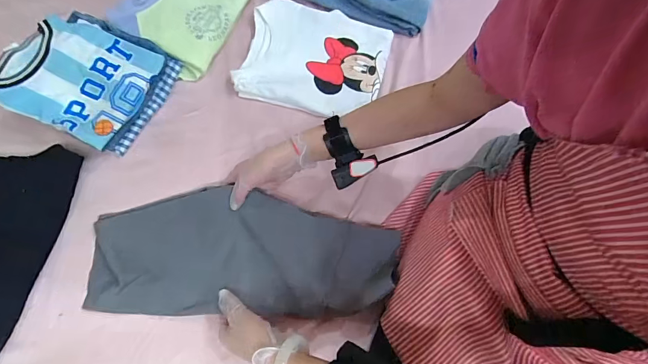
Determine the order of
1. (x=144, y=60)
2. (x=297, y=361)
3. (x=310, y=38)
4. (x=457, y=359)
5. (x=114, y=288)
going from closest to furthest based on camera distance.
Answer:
(x=297, y=361)
(x=457, y=359)
(x=114, y=288)
(x=144, y=60)
(x=310, y=38)

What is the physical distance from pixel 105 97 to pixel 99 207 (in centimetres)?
17.4

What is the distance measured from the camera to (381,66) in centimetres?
68.2

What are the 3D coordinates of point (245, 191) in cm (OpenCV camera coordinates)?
(-11.7, 1.4, 54.3)

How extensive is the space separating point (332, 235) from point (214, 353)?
0.786ft

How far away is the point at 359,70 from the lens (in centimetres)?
66.5

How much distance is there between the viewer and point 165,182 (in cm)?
60.8

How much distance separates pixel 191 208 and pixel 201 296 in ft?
0.429

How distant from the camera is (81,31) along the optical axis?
599 millimetres

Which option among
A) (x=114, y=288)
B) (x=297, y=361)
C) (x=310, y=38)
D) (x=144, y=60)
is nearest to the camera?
(x=297, y=361)

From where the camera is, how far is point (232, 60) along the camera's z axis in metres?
0.686

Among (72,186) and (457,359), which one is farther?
(72,186)

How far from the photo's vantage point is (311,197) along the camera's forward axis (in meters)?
0.602

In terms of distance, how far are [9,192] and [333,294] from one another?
52.2 cm

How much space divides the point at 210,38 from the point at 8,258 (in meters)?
0.469

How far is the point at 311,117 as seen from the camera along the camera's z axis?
2.133ft

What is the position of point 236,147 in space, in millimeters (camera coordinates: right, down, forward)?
(-152, -60, 638)

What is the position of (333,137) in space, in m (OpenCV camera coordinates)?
(0.013, -0.061, 0.506)

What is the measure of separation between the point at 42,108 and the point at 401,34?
0.627m

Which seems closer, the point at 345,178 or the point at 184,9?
the point at 345,178

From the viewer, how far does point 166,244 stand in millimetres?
551

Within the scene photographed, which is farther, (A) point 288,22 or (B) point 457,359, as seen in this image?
(A) point 288,22

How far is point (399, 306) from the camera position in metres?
0.501
